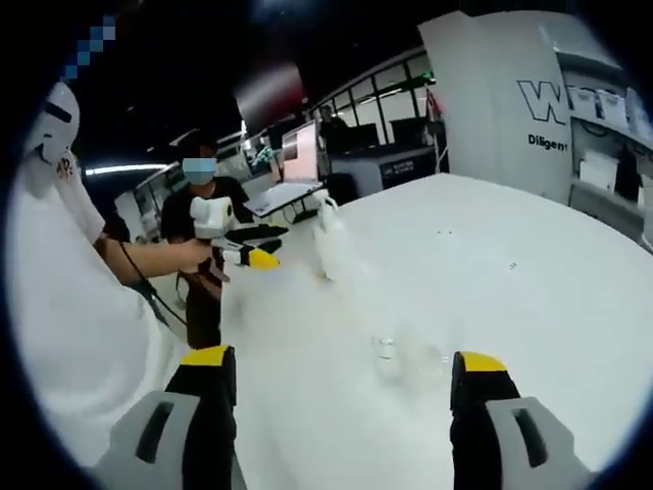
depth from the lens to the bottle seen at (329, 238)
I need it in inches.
around 16.8 inches
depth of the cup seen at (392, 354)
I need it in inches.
around 11.1 inches
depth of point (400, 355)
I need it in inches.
around 10.9 inches
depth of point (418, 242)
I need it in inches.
around 20.8 inches
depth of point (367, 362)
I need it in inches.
around 11.0 inches
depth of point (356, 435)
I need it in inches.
around 7.4 inches
